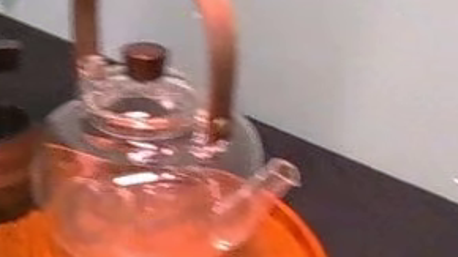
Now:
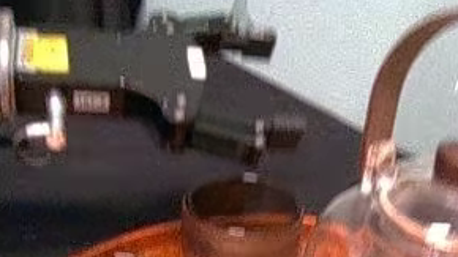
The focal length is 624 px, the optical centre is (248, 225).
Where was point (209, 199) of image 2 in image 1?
out of view
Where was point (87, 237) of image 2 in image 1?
out of view
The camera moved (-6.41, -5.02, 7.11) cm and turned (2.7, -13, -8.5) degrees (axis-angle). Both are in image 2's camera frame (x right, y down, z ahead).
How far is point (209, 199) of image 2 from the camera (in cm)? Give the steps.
In image 1: out of view, so can't triangulate
Estimated depth ≈ 37.8 cm
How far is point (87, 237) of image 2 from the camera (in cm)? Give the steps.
In image 1: out of view, so can't triangulate
Estimated depth ≈ 42.2 cm
